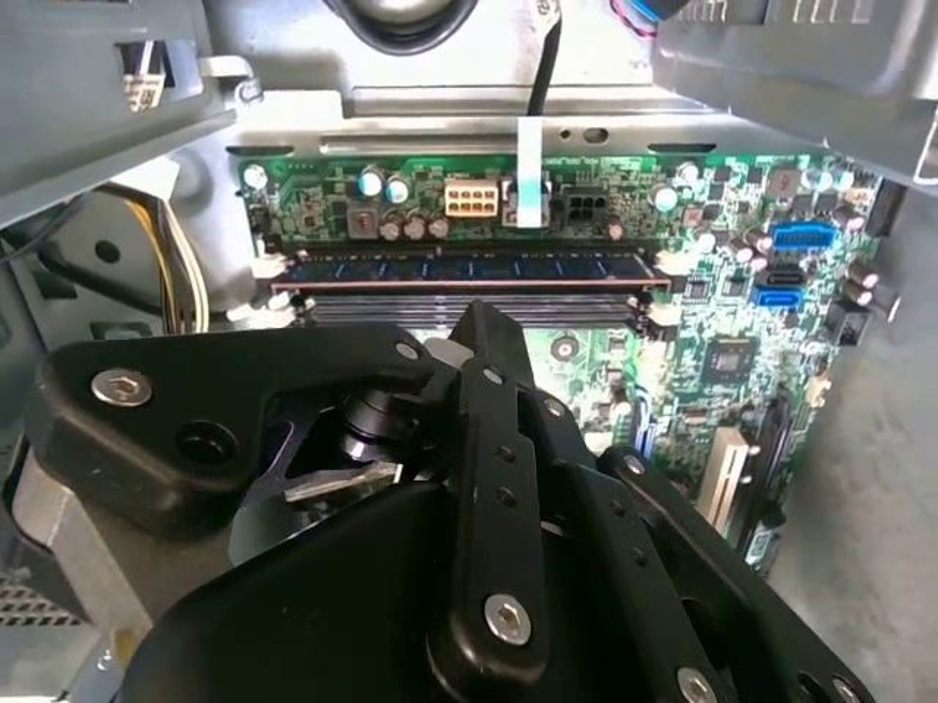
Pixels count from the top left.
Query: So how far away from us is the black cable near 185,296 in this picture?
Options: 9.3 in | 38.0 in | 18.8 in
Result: 9.3 in
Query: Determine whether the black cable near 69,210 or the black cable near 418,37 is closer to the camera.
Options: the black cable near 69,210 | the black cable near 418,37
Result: the black cable near 418,37
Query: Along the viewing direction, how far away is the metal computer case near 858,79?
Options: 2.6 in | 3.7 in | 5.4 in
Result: 3.7 in
